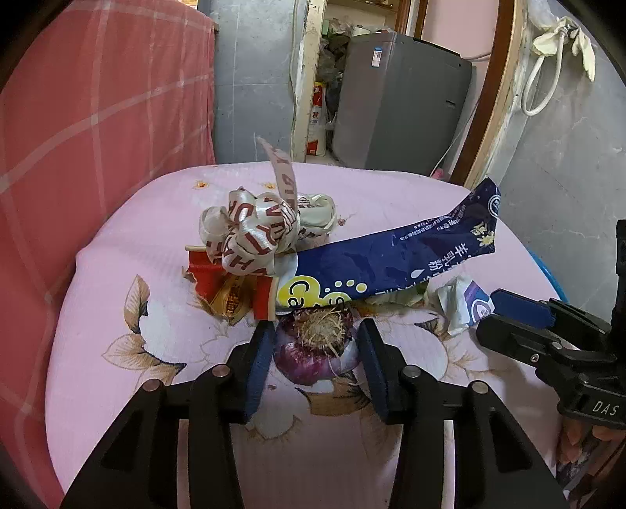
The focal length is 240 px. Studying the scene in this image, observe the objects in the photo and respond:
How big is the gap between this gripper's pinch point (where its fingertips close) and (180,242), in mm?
104

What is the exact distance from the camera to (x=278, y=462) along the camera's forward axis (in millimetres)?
71

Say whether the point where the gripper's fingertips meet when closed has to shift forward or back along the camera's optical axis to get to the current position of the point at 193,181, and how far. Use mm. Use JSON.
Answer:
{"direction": "forward", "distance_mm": 59}

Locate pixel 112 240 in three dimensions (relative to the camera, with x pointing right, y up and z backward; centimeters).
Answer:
(-15.4, 1.8, -13.5)

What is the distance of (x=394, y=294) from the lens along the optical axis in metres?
0.120

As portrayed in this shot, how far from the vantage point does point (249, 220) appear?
8.8cm

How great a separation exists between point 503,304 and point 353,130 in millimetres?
1239

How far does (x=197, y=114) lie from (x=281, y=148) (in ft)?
0.960

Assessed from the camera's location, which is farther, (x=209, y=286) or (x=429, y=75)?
(x=429, y=75)

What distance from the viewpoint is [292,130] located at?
0.580 metres

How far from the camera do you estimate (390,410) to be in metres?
0.062

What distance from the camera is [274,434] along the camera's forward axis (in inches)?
3.16

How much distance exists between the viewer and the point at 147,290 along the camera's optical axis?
0.112m

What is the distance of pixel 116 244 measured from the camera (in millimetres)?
132

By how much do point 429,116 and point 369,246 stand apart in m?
1.160

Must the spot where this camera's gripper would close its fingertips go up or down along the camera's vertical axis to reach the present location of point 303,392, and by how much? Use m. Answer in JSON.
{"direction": "down", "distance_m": 0.022}

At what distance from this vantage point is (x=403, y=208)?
219 millimetres

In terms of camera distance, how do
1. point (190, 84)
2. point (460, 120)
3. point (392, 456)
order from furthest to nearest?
point (460, 120) > point (190, 84) > point (392, 456)

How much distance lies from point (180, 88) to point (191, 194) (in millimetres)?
236

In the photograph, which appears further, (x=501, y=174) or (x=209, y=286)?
(x=501, y=174)

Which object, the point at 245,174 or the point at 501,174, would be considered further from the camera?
the point at 501,174

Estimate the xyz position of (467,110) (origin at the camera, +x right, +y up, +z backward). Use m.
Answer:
(0.770, 0.775, -0.840)

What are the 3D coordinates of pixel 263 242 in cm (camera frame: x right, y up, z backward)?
(-1.9, 0.8, -9.0)

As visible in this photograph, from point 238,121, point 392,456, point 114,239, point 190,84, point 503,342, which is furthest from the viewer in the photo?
point 238,121

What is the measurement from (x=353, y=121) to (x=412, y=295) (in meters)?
1.249

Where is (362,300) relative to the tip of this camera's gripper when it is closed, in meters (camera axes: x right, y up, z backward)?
(0.027, 0.015, -0.001)

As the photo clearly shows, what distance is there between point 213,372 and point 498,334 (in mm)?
138
